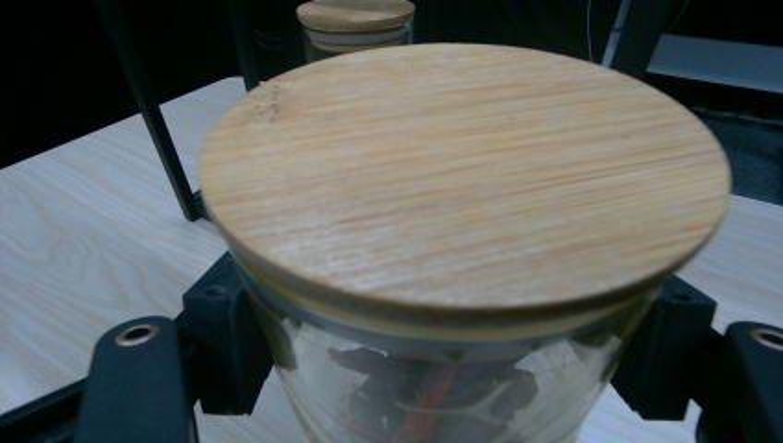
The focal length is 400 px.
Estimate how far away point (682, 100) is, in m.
1.893
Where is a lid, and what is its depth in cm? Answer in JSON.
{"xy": [455, 187], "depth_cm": 5.1}
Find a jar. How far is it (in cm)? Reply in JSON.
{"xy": [346, 24], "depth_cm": 20.5}
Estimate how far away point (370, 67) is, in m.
0.079
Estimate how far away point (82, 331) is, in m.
0.266
